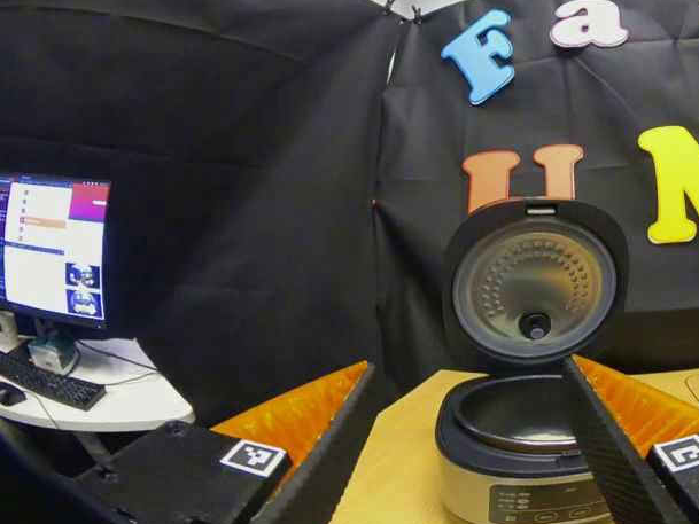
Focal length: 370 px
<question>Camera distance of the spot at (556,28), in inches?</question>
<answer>About 27.0 inches</answer>
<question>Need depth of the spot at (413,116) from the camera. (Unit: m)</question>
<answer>About 1.023 meters</answer>
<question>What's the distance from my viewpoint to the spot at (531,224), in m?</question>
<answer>About 0.336 meters</answer>
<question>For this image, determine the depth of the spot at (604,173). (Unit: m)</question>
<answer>About 0.628 meters</answer>
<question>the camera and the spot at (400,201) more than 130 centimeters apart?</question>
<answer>Nope</answer>
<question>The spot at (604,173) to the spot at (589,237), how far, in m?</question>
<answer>About 0.471 meters</answer>
